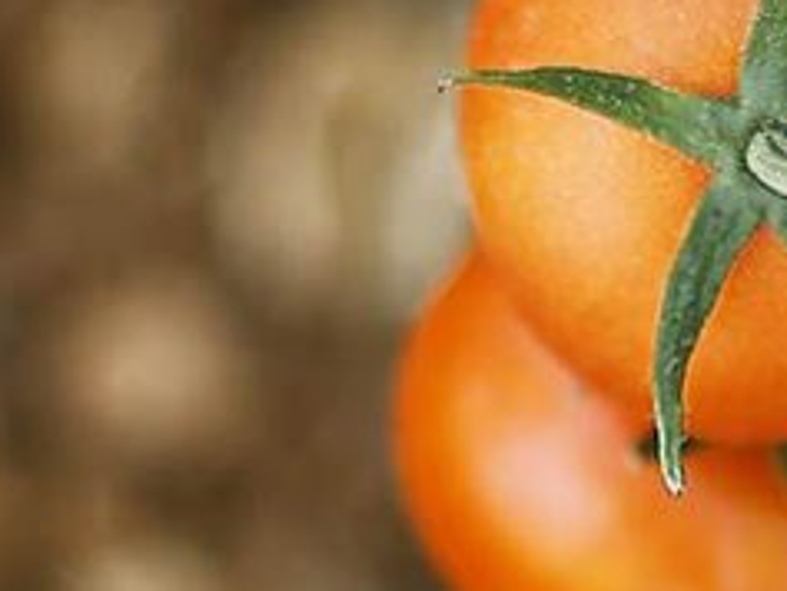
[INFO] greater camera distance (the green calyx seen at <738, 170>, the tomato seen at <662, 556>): the tomato
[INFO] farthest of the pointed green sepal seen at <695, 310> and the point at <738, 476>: the point at <738, 476>
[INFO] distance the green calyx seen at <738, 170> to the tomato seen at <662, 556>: 101 millimetres
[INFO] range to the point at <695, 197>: 425 millimetres
